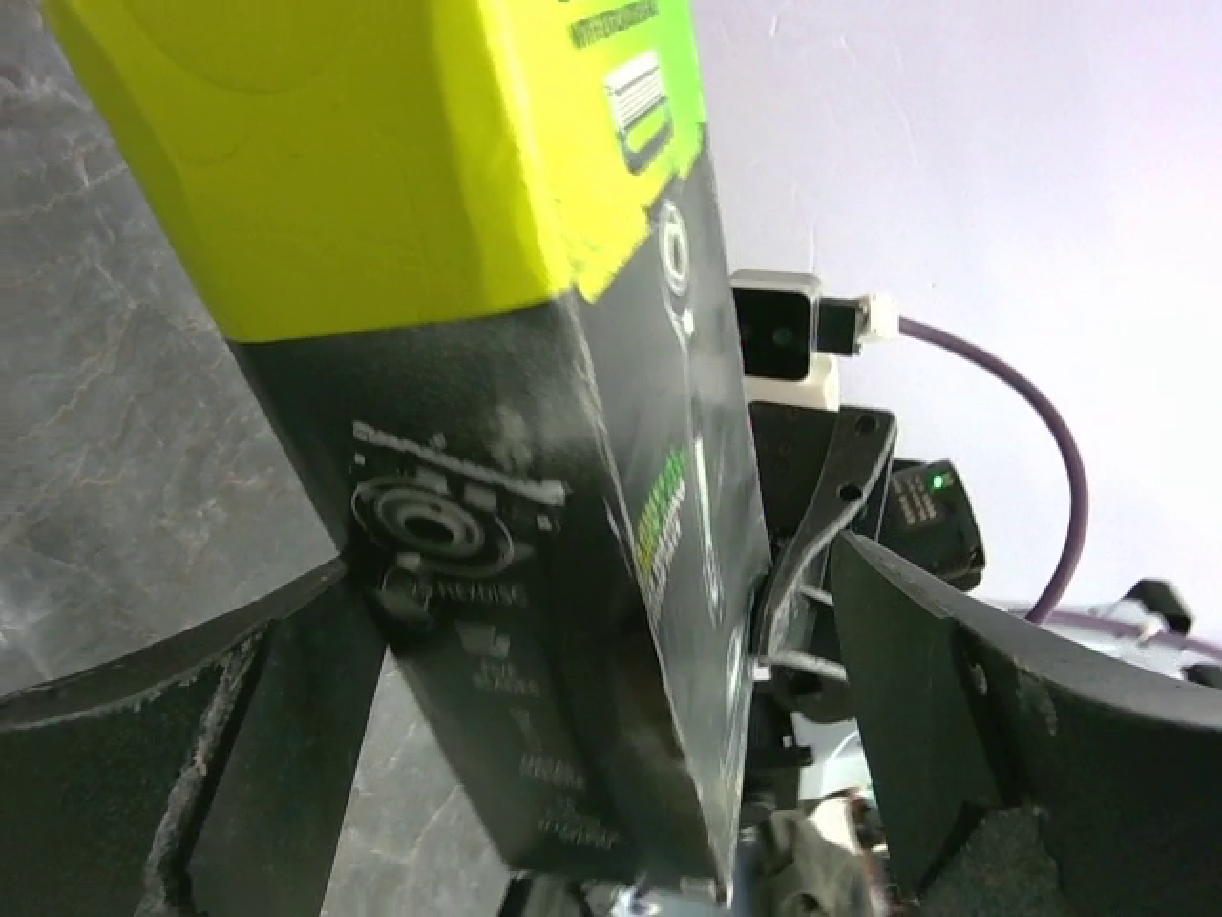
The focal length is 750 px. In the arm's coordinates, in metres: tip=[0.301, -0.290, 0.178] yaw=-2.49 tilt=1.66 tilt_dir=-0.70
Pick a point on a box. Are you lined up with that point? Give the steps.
Box: pixel (434, 211)
Going straight down, the gripper lands at: (4, 739)
Gap right in the image ≈ -0.079 m (measured parallel to the ground, though from here the point appears right of the landing spot)
Gap up in the image ≈ -0.026 m (measured parallel to the ground, though from here the point appears above the landing spot)
Image right, in the arm's axes = (cos(yaw), sin(yaw)) = (cos(-2.49), sin(-2.49)) = (-0.795, -0.606)
Image up, in the arm's axes = (-sin(yaw), cos(yaw)) = (0.606, -0.795)
Move = gap right × image right + gap up × image up = -0.079 × (-0.795, -0.606) + (-0.026) × (0.606, -0.795) = (0.047, 0.069) m
New position = tip + move = (0.301, -0.290) + (0.047, 0.069) = (0.348, -0.221) m
Distance to move = √(0.047² + 0.069²) = 0.083 m
Lined up (within 0.02 m)? 0.083 ≥ 0.02, so no
